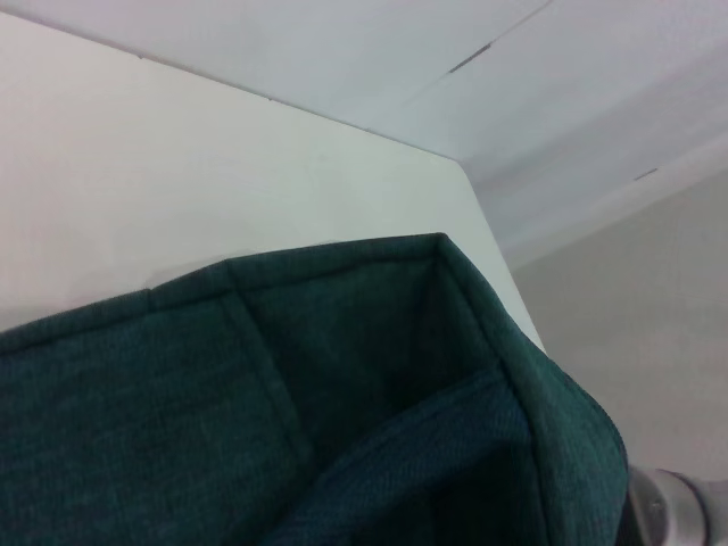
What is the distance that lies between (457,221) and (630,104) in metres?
0.261

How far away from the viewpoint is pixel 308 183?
1.846 ft

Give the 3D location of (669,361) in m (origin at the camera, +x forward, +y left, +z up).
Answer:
(1.431, -0.638, -0.174)

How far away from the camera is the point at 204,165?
0.465m

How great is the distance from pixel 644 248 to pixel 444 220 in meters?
0.849

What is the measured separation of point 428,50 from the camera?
0.565 meters

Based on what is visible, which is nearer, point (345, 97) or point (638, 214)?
point (345, 97)

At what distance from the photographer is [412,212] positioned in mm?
699

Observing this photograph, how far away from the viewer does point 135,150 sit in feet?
1.376

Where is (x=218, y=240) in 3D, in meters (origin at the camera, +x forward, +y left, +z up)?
(0.443, 0.088, 0.023)

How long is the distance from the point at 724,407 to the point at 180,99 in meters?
1.305

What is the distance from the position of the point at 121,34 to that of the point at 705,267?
4.188ft

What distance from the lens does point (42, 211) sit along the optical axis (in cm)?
34.7

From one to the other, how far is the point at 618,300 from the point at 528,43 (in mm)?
992

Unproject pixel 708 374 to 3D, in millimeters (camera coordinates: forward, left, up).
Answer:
(1398, -701, -198)

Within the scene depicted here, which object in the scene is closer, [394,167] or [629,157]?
[394,167]

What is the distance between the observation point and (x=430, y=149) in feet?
2.553

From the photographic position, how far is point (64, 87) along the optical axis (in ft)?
1.298

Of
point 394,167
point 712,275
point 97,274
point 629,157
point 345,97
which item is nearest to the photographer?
point 97,274

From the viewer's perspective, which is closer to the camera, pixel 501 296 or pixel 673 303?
pixel 501 296

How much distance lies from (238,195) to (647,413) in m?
1.245

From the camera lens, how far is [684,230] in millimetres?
1403

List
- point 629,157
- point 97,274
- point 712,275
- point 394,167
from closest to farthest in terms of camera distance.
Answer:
1. point 97,274
2. point 394,167
3. point 629,157
4. point 712,275
